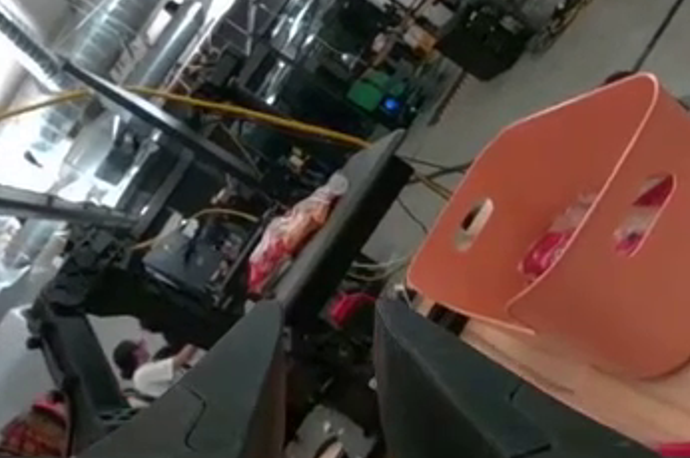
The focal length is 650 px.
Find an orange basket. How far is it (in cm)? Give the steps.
Pixel: (627, 305)
Endpoints: (540, 335), (675, 102)
Span in pixels = √((675 − 540)² + (335 − 102)²) = 269 px
Real span ≈ 16.5 cm
Depth = focal length × real span ÷ span in pixels = 650 × 16.5 ÷ 269 = 39.9 cm
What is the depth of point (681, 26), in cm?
285.6
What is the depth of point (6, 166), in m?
4.483
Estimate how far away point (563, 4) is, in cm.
433.3
